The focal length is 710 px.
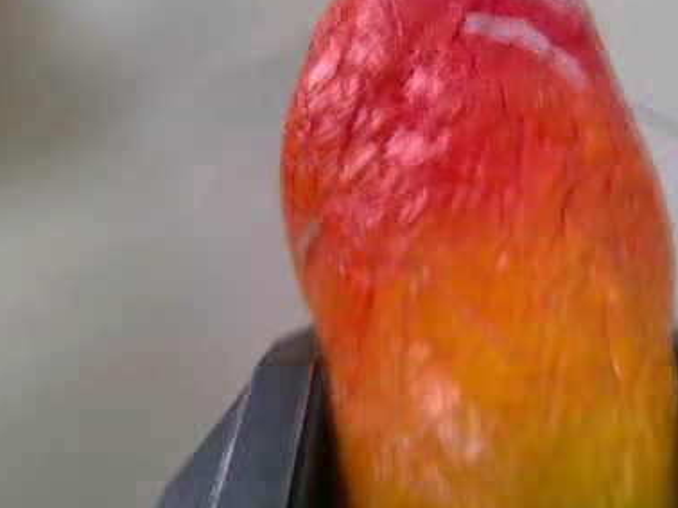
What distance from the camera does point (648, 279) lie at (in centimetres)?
6.8

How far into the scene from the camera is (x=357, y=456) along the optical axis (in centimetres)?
6.3

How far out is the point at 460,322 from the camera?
6.1cm

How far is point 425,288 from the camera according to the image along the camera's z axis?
0.06m

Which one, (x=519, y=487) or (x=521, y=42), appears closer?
(x=519, y=487)

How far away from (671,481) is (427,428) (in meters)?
0.02

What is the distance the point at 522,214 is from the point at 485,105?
0.01m

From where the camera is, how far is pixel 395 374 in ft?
0.20

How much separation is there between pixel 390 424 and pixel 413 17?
0.05m

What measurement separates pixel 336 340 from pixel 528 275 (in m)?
0.02

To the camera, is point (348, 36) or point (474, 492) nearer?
point (474, 492)

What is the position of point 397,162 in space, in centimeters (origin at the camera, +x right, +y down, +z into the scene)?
(0.6, -0.9, 7.2)

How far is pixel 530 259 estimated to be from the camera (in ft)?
0.20

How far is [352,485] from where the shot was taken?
0.06m

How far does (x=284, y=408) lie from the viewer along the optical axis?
0.07 m

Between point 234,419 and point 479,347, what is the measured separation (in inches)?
1.00

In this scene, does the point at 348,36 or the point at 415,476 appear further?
the point at 348,36

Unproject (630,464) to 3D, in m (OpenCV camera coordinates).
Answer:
(0.025, 0.018, 0.058)

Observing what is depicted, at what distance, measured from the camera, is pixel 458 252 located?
0.06 m

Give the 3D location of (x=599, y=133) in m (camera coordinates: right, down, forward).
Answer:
(0.028, -0.013, 0.074)
